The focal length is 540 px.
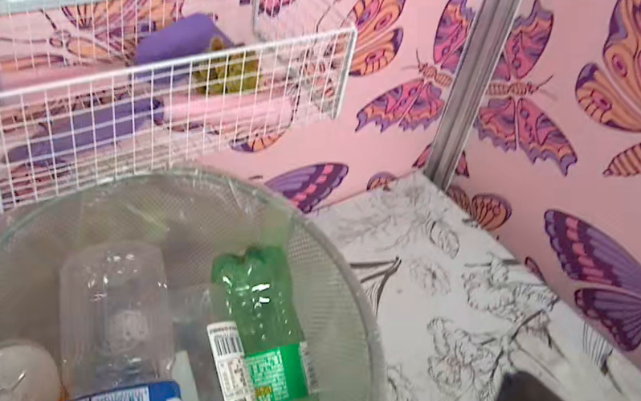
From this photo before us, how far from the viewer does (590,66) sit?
0.722 metres

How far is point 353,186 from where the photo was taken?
0.869m

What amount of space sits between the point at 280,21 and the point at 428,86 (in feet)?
1.054

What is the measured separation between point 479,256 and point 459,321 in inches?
4.72

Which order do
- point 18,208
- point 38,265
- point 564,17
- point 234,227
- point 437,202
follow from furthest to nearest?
point 437,202, point 564,17, point 234,227, point 38,265, point 18,208

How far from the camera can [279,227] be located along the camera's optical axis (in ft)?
1.372

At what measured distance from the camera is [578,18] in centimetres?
71.3

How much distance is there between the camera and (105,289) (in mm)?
333

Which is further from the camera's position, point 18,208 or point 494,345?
point 494,345

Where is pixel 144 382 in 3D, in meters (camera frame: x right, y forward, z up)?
(-0.096, 0.298, -0.089)

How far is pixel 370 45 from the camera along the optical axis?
695 millimetres

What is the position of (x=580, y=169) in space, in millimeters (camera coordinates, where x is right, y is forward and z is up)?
(337, 785, 48)

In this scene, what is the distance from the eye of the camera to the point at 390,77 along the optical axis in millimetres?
760

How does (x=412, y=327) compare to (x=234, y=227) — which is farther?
(x=412, y=327)

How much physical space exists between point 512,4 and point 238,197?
0.535 metres

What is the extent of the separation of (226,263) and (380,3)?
398 mm

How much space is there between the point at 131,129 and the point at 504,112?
0.629 metres

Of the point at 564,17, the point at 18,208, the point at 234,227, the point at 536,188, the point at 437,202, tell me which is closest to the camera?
the point at 18,208

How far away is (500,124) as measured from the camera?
33.76 inches

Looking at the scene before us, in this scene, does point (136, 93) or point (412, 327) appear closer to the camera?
point (136, 93)

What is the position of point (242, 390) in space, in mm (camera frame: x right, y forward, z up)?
(-51, 347, -104)

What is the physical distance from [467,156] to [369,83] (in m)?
0.263

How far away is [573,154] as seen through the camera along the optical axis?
785 millimetres
